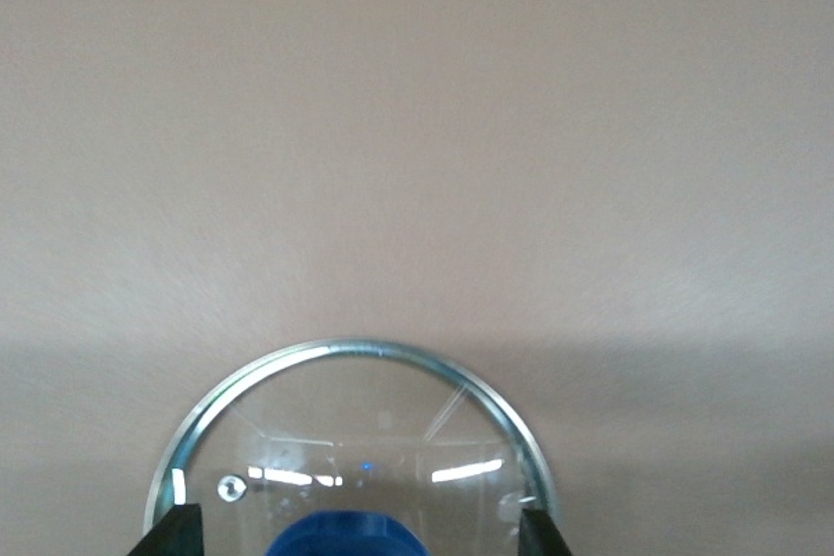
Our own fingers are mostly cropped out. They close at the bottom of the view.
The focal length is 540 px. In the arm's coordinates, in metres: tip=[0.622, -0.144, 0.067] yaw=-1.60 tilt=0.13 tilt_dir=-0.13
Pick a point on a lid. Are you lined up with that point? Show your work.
Lid: at (365, 426)
Spot straight below the gripper: (364, 521)
Error right in the picture ≈ -0.001 m
Error up in the picture ≈ 0.027 m
Picture right, in the arm's axes = (cos(yaw), sin(yaw)) = (cos(-1.60), sin(-1.60)) = (-0.029, -1.000)
Picture up, in the arm's axes = (-sin(yaw), cos(yaw)) = (1.000, -0.029)
Move = error right × picture right + error up × picture up = -0.001 × (-0.029, -1.000) + 0.027 × (1.000, -0.029) = (0.027, 0.000) m
Goal = tip + move = (0.622, -0.144) + (0.027, 0.000) = (0.649, -0.144) m
Length of the move = √(0.027² + 0.000²) = 0.027 m
Lined up (within 0.02 m)? 0.027 ≥ 0.02, so no
